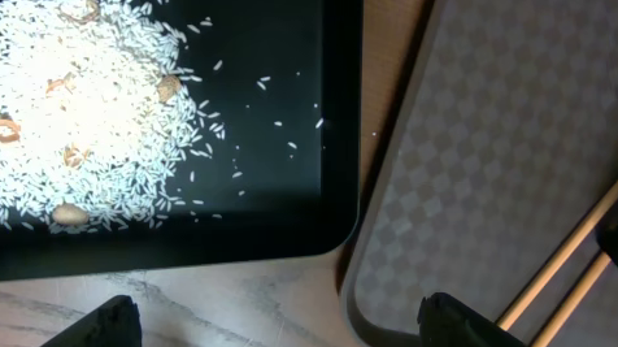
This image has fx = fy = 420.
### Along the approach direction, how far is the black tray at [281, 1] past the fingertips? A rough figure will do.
approx. 8 in

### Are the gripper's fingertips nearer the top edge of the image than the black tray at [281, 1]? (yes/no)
no

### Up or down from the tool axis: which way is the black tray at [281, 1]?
up

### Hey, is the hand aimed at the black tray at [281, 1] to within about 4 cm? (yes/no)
no

